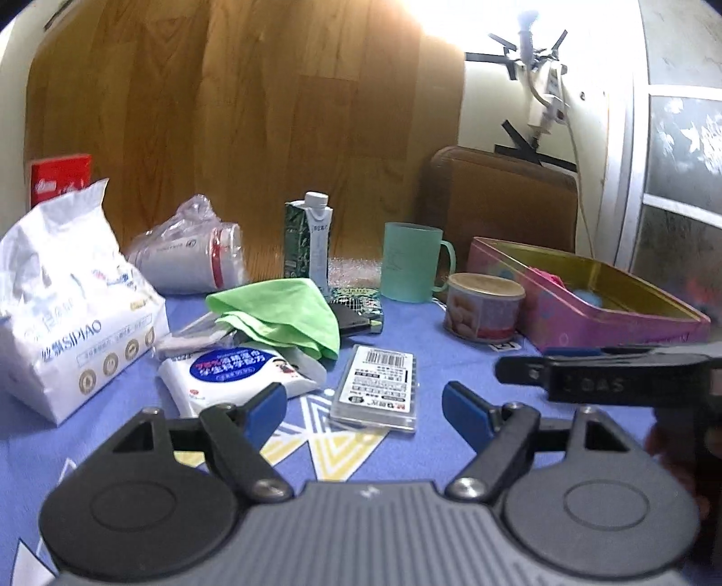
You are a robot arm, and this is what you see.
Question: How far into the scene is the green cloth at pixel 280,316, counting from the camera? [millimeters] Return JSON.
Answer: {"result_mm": 261}

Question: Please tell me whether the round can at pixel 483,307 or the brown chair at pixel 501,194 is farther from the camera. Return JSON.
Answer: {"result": "brown chair"}

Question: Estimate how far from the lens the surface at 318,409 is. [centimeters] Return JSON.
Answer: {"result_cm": 21.1}

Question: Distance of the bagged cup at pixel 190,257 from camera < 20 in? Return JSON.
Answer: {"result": true}

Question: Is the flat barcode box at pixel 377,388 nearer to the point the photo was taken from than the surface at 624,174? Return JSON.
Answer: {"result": true}

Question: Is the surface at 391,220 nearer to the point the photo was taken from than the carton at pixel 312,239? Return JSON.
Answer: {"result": false}

